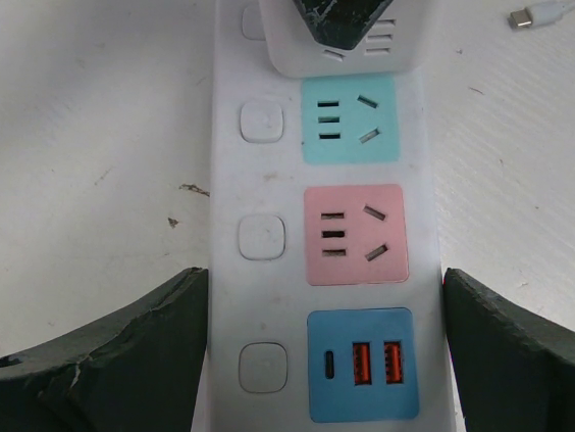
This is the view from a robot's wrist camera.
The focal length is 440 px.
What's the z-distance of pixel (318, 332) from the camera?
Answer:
5.3 inches.
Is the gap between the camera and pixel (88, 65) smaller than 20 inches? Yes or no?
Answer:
Yes.
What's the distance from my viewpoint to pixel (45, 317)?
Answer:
6.9 inches.
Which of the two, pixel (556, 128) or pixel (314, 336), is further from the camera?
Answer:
Pixel (556, 128).
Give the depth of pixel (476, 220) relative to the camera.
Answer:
6.8 inches.
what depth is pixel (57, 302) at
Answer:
6.9 inches.
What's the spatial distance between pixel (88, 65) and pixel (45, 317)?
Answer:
4.2 inches.
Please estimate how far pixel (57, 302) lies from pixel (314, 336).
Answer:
4.1 inches.
